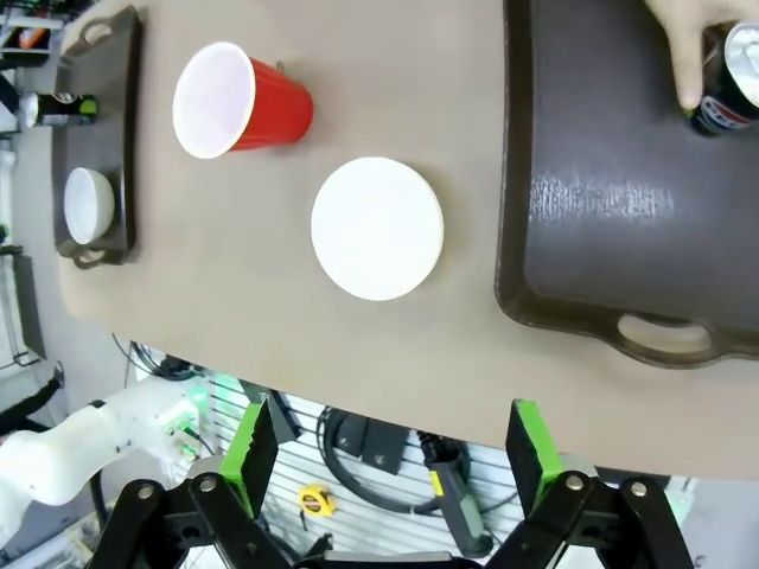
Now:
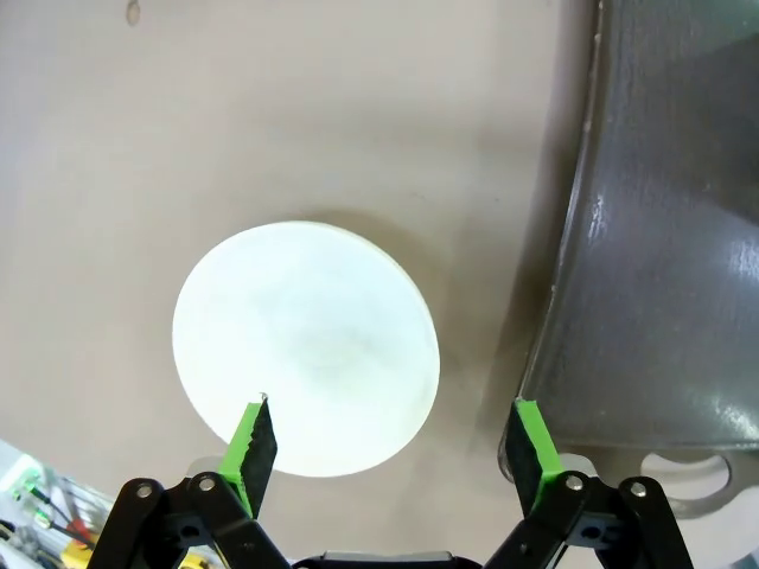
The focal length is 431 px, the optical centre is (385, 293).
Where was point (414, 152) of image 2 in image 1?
[434, 125]
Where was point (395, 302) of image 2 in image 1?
[415, 188]
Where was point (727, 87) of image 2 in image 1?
[622, 43]
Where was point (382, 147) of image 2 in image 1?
[418, 125]
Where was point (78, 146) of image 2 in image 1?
hidden
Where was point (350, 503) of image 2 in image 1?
[419, 358]
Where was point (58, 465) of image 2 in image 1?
[222, 365]
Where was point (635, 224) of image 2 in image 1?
[566, 143]
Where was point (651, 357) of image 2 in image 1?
[603, 231]
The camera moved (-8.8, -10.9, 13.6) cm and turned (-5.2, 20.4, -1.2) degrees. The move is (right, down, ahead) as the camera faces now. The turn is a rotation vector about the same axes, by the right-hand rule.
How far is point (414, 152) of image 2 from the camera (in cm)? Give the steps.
Same point in image 1: (434, 125)
Lens distortion: too large to triangulate
Depth ~ 18.6 cm
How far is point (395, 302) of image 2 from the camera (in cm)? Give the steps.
Same point in image 1: (415, 188)
Lens distortion: small
Corrected for the turn = (415, 188) rotated by (5.2, -20.4, 1.2) degrees = (259, 139)
Shift in y = 139 - 302 = -163 px
Pixels from centre = 139 - 293 = -154 px
Depth = (focal length * move down - pixels from centre * move ahead) / shift = (431 * (-10.9) - (-154) * 13.6) / (-163) = (-4697.9 - (-2094.4)) / (-163) = -2603.5 / (-163) = 16.0 cm
